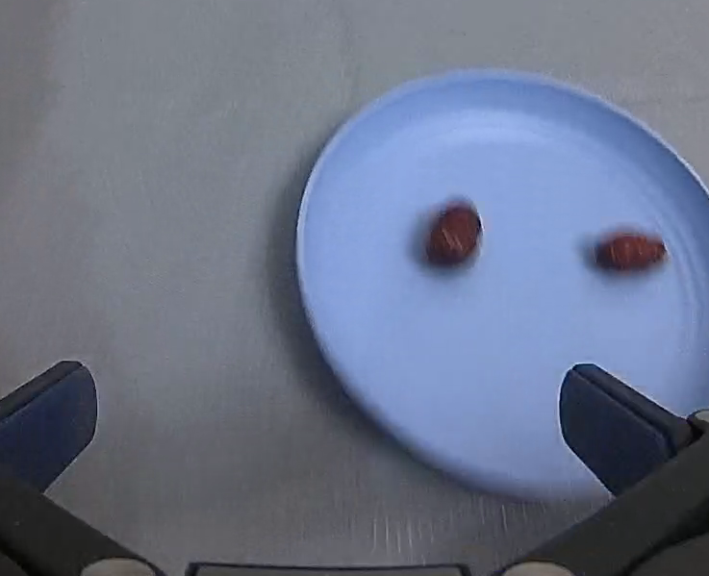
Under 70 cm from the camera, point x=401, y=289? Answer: Yes
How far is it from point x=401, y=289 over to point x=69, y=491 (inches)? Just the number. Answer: 5.8
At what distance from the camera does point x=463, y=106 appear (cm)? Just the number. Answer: 32.5
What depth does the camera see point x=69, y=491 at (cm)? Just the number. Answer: 22.0
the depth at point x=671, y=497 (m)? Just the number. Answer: 0.077
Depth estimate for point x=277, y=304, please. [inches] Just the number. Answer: 11.0
